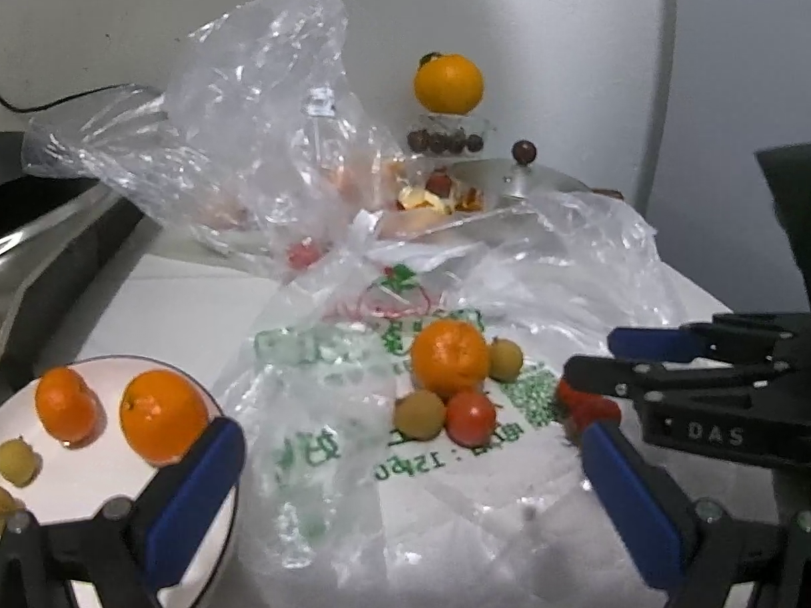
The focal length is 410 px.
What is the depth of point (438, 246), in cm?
27.9
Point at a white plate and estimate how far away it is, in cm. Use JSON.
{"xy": [76, 481], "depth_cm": 14.3}
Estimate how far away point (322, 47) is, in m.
0.310
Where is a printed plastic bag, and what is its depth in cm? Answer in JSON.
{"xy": [258, 138], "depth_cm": 30.0}
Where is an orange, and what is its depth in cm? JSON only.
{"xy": [450, 351], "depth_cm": 21.4}
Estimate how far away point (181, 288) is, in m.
0.320
